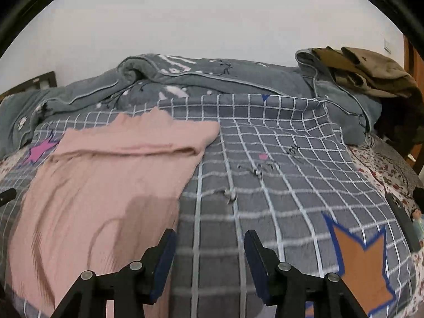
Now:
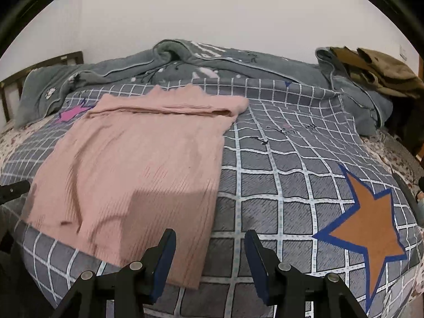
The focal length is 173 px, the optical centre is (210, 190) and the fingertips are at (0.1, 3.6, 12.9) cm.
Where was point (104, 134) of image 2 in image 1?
[64, 188]
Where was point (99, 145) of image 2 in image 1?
[59, 205]
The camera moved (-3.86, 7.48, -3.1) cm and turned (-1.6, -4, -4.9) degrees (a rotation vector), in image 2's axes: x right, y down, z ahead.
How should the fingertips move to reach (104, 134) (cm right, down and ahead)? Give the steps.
In image 1: (64, 188)
Lens distortion: too large to triangulate
Estimated depth ≈ 22.6 cm
Right of the camera ≈ -16.8 cm
Down from the camera ≈ -8.9 cm
From the fingertips = (right, down, depth) - fingertips = (-16.8, -8.9, 22.6) - (0.1, 3.6, 12.9) = (-16.9, -12.5, 9.7) cm
Between the fingers? no
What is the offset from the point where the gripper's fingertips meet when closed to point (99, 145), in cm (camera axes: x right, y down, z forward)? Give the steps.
In image 1: (59, 205)
Lens distortion: too large to triangulate
Estimated depth ≈ 20.3 cm
Right of the camera ≈ -15.8 cm
Down from the camera ≈ -6.3 cm
From the fingertips = (right, down, depth) - fingertips = (-15.8, -6.3, 20.3) - (0.1, 3.6, 12.9) = (-15.9, -9.9, 7.4) cm
Between the fingers? no
